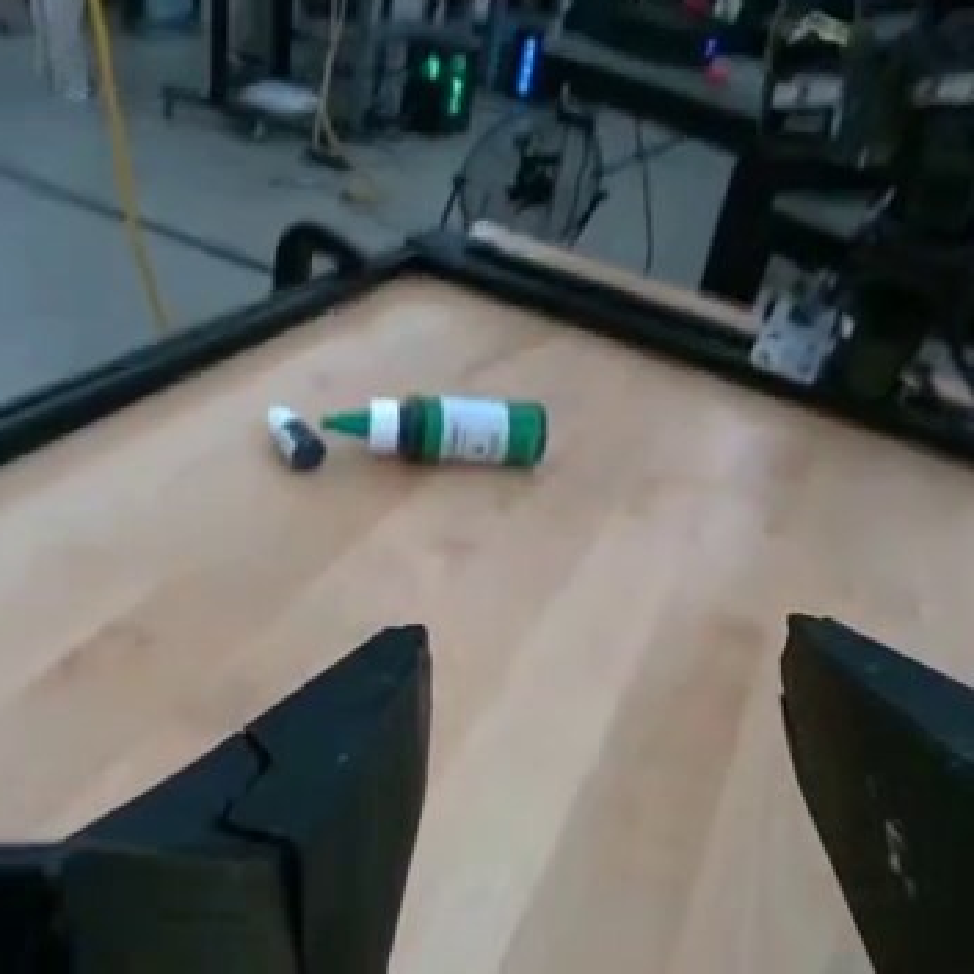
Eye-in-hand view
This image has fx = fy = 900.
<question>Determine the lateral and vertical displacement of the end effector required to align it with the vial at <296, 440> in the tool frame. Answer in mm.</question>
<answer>left: 126 millimeters / down: 80 millimeters</answer>
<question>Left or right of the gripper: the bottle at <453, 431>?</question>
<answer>left</answer>
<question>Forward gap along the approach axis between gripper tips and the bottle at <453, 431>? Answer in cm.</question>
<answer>36.4 centimeters</answer>
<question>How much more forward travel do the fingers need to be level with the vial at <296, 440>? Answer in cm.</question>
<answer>34.5 centimeters</answer>
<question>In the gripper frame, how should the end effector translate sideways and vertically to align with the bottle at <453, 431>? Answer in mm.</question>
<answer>left: 46 millimeters / down: 81 millimeters</answer>
